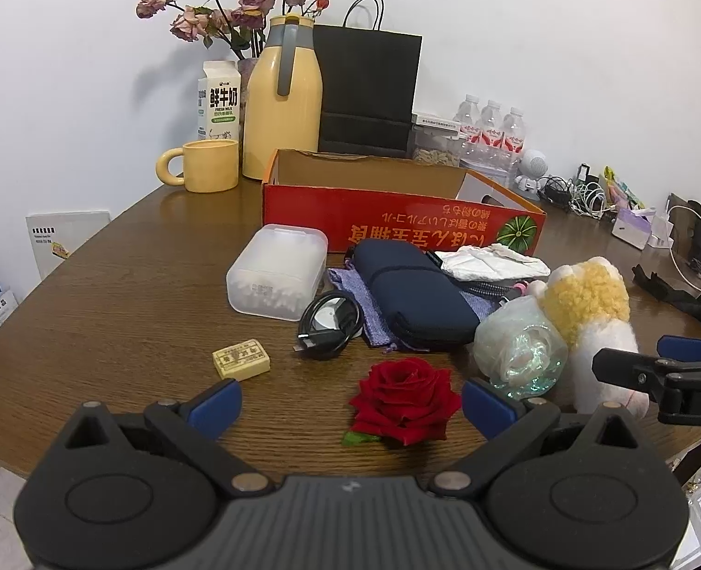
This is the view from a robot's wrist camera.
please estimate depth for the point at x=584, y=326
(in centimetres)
17.2 cm.
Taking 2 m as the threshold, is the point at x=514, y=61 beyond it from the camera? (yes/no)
No.
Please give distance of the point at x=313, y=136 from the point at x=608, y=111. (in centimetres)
88.6 cm.
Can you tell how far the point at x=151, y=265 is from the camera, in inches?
11.9 in.
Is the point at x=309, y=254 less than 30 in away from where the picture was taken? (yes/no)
Yes.
